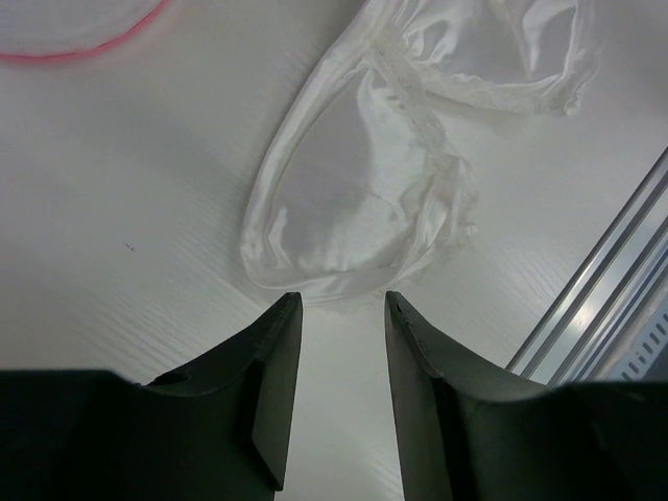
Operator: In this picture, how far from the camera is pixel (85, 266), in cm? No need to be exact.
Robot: Roughly 22 cm from the viewpoint.
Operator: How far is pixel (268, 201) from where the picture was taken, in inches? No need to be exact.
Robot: Approximately 10 in.
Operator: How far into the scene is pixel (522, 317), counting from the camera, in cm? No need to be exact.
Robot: Around 32 cm.
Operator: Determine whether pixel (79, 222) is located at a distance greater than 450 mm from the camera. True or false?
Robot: false
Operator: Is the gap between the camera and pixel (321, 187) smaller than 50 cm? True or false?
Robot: true
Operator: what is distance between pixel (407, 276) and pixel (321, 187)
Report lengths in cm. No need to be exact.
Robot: Approximately 9 cm.
